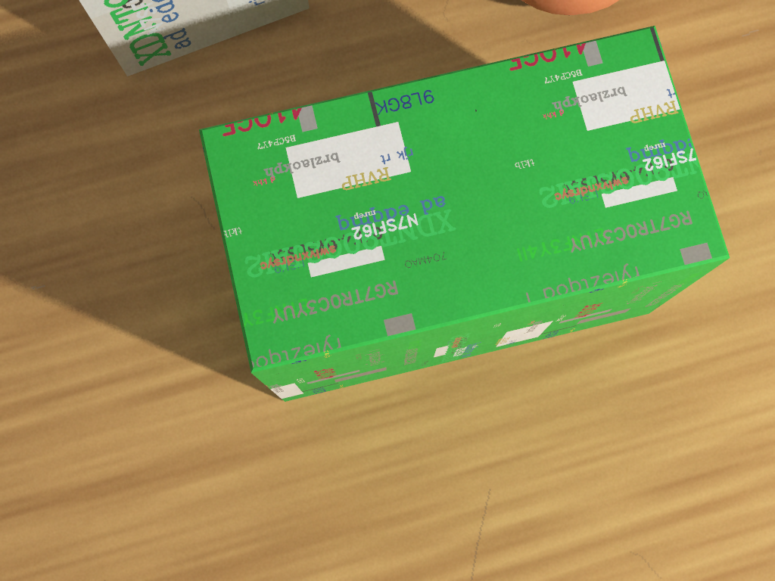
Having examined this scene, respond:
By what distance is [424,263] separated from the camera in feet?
0.774

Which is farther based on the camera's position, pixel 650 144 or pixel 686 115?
pixel 686 115

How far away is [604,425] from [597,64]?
0.381ft

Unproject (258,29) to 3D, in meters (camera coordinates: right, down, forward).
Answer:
(-0.044, -0.089, 0.332)

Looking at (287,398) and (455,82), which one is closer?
(455,82)

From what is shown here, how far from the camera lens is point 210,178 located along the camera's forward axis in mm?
241

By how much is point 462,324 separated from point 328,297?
0.109 ft

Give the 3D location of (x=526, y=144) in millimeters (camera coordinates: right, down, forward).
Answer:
(34, -36, 242)

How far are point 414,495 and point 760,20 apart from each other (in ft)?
0.650

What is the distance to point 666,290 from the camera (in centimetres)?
26.6

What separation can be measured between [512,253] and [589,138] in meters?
0.036

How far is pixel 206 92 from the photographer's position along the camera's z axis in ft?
1.075

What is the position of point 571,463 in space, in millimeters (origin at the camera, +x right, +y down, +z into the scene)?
(57, 54, 302)

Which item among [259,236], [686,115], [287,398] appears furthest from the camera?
[686,115]

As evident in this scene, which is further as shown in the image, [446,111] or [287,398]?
[287,398]

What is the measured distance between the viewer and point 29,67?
1.081 feet

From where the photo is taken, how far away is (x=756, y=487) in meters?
0.301

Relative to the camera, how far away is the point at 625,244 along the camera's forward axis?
0.237m

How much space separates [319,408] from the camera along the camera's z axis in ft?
1.004

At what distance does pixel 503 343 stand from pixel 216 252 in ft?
0.320

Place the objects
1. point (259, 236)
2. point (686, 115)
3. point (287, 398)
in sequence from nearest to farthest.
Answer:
point (259, 236) → point (287, 398) → point (686, 115)

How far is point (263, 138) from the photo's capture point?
0.242 m

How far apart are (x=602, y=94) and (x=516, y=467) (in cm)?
12.0
